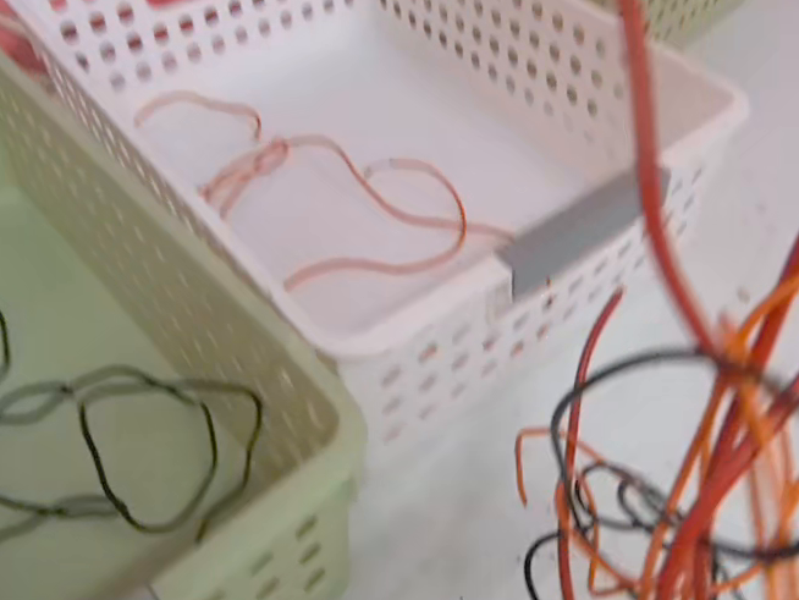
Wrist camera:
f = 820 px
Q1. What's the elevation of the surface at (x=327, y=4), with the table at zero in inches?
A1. It's 0.8 inches up.

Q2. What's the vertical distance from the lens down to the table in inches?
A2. The camera is at 10.5 inches.

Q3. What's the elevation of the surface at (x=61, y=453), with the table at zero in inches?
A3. Its height is 0.0 inches.

